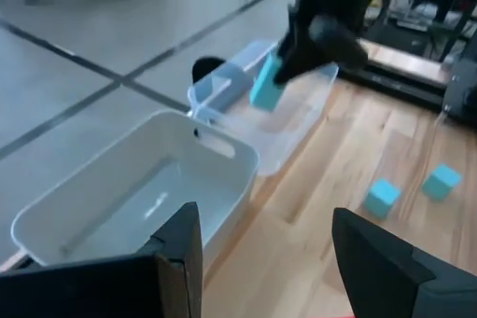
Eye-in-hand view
(1) Tell me the width of the blue block @ (382,196) in the real world. Round it. Tell me briefly.
Solution: Close to 3 centimetres.
(2) What depth would a depth sensor at the camera report for the blue block @ (382,196)? Round it. Tell me briefly.
Solution: Depth: 35 centimetres.
